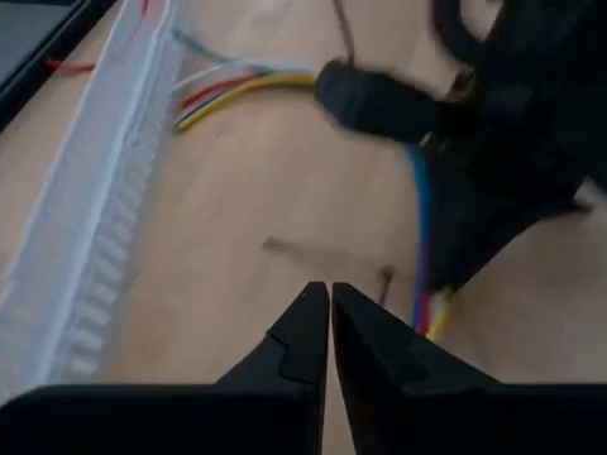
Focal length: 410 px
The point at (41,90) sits 15 in from the camera.
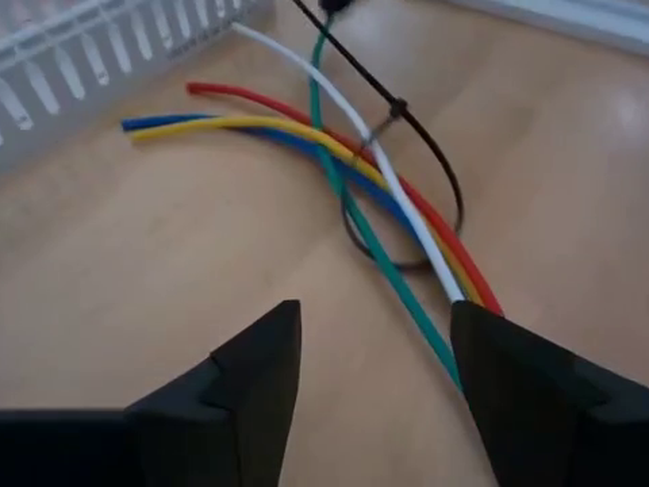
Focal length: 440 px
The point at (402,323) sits 6 in from the camera.
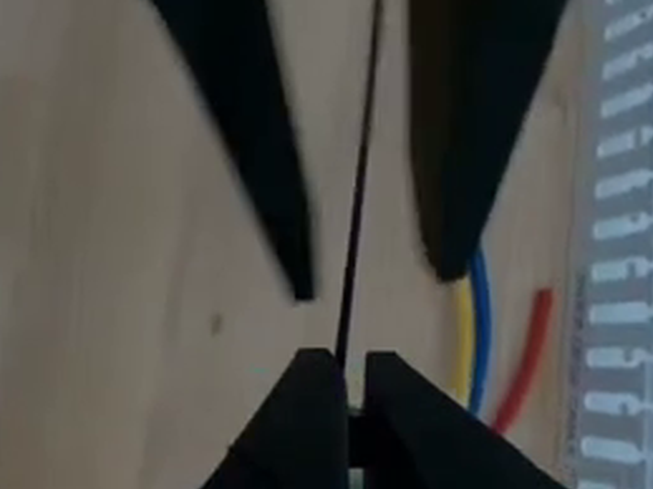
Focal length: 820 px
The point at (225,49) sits 4 in from the camera.
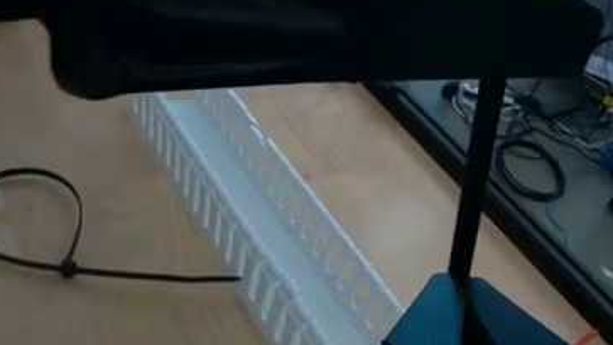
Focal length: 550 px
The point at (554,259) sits 15 in from the camera.
